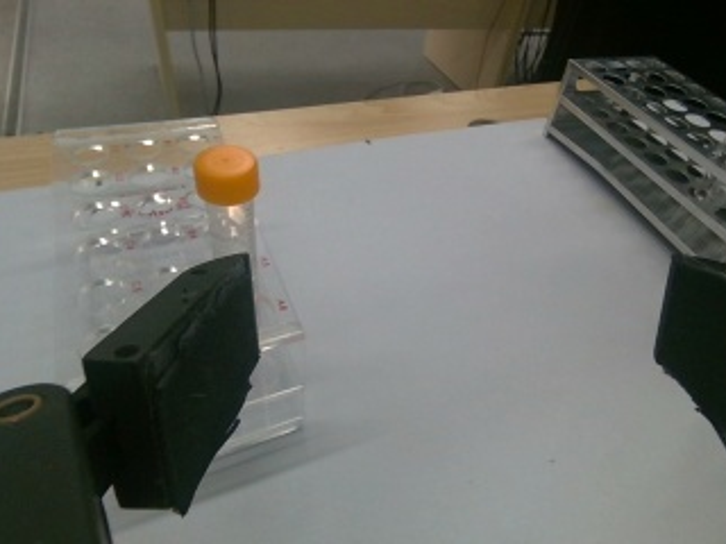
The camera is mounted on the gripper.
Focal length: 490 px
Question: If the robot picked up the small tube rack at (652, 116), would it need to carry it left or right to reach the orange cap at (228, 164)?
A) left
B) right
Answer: A

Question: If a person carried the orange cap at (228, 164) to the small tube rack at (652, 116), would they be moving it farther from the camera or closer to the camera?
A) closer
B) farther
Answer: B

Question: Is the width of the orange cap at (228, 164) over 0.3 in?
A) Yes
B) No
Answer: A

